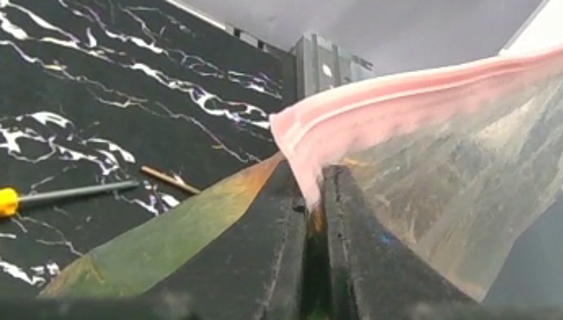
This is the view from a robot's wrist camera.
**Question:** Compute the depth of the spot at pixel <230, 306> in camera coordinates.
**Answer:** 7.7 cm

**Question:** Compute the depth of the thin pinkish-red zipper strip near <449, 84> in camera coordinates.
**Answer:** 16.4 cm

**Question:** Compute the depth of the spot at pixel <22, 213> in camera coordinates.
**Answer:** 45.2 cm

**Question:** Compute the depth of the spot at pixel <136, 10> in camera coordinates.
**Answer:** 65.5 cm

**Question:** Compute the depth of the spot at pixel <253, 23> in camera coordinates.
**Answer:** 77.2 cm

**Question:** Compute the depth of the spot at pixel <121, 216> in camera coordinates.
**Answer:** 49.4 cm

